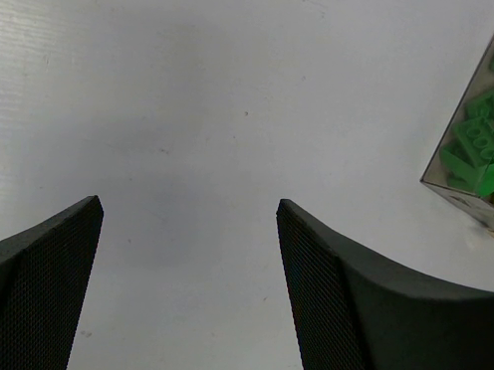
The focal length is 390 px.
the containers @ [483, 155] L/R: right
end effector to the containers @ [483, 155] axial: 0.16 meters
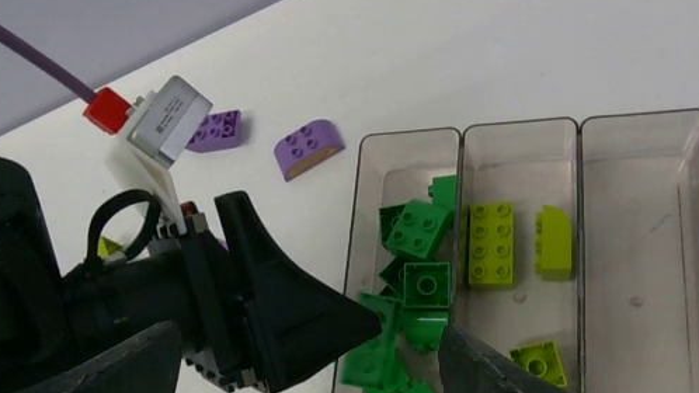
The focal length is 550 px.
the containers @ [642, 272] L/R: right
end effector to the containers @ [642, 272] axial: 0.17 meters
